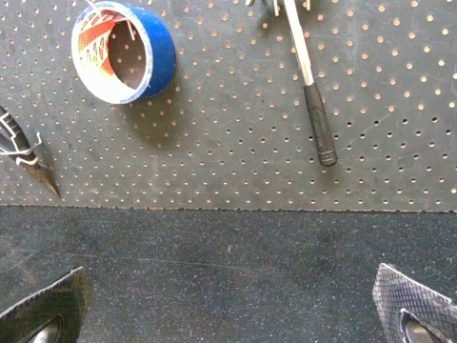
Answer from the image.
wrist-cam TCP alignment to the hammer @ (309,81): 0.07 meters right, then 0.01 meters up
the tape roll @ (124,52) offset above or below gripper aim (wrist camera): 0.03 meters up
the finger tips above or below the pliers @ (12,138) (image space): below
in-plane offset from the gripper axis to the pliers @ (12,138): 0.29 meters left, then 0.07 meters down
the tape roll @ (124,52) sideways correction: 0.13 meters left
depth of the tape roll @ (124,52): 0.35 meters
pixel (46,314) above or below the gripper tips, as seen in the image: below
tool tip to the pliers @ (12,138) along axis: 0.29 meters
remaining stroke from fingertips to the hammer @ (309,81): 0.24 meters
